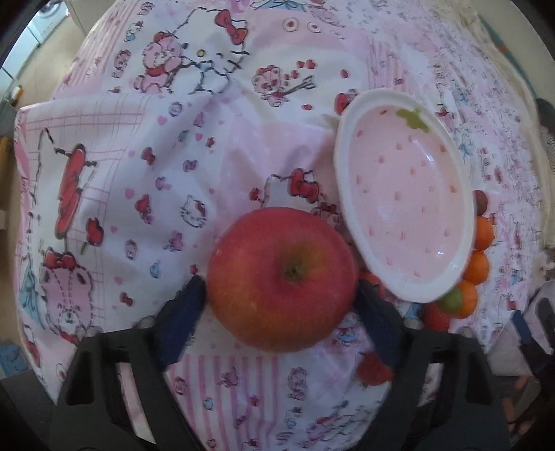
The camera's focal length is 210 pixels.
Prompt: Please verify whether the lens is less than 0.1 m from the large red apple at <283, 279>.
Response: yep

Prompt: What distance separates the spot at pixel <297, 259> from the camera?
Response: 8.5 cm

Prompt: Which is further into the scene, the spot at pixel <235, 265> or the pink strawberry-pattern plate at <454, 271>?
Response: the pink strawberry-pattern plate at <454, 271>

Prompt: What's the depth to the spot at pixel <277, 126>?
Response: 13.3 cm

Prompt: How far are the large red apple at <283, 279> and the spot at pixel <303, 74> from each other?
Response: 16.0 cm

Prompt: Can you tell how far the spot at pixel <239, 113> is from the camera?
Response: 13.0 cm

